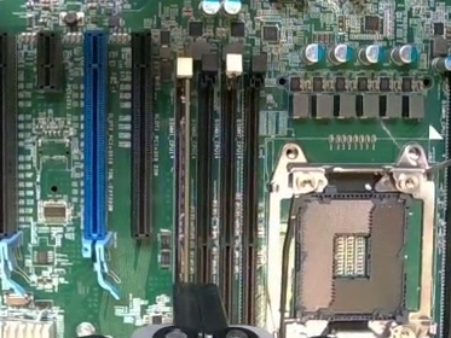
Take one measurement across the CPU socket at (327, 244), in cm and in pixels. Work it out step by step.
Actual size ≈ 7.8 cm
Edge pixels: (267, 243), (434, 246)
Size in the image = √((434 - 267)² + (246 - 243)²) = 167 px
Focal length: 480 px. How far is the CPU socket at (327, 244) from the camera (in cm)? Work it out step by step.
Distance = focal length · actual size / size in the image = 480 · 7.8 / 167 = 22.4 cm
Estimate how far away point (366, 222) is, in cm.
21.7
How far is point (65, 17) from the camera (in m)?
0.212
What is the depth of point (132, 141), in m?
0.212
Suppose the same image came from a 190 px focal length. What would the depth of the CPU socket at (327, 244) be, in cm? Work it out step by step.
Distance = focal length · actual size / size in the image = 190 · 7.8 / 167 = 8.9 cm
